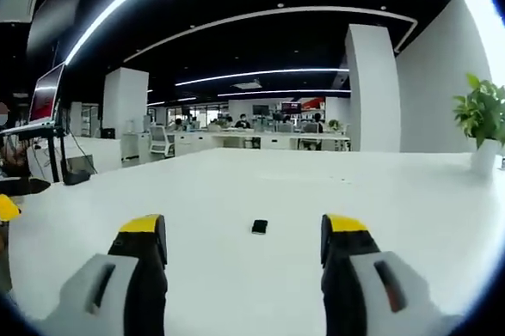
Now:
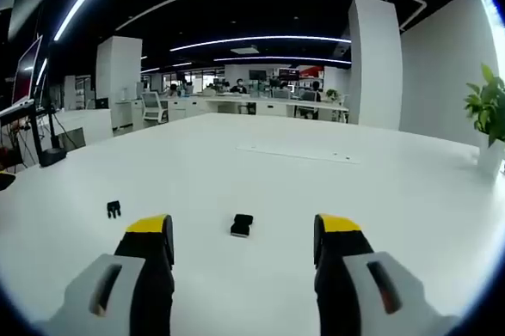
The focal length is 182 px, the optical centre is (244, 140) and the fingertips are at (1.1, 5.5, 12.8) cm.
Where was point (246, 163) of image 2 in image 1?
[258, 188]
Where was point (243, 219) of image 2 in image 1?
[260, 223]
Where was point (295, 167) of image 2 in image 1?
[300, 189]
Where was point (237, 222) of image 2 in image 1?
[255, 226]
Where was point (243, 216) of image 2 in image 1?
[260, 221]
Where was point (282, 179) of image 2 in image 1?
[289, 198]
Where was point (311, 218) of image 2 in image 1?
[318, 219]
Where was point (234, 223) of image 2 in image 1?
[253, 226]
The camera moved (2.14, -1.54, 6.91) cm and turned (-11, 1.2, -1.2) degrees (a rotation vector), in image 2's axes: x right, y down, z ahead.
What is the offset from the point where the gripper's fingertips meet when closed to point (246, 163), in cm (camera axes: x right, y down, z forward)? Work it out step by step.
Match in image 1: (258, 188)
Lens distortion: too large to triangulate
Depth by eye ≈ 35.6 cm
Right of the camera = (x − centre x) × depth ÷ focal length = (246 − 244) × 35.6 ÷ 182 = 0.4 cm
Down from the camera = (y − centre y) × depth ÷ focal length = (163 − 140) × 35.6 ÷ 182 = 4.5 cm
From the fingertips = (right, down, depth) − fingertips = (0.4, 4.5, 35.6) − (1.1, 5.5, 12.8) = (-0.7, -1.0, 22.8) cm
Would closing now pinch that exact spot? no
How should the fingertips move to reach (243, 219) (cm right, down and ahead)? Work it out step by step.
Match in image 1: (260, 223)
Lens distortion: too large to triangulate
Depth by eye ≈ 18.3 cm
Right of the camera ≈ -0.1 cm
Down from the camera ≈ 8.6 cm
From the fingertips = (right, down, depth) − fingertips = (-0.1, 8.6, 18.3) − (1.1, 5.5, 12.8) = (-1.2, 3.1, 5.5) cm
Would closing now pinch that exact spot? no
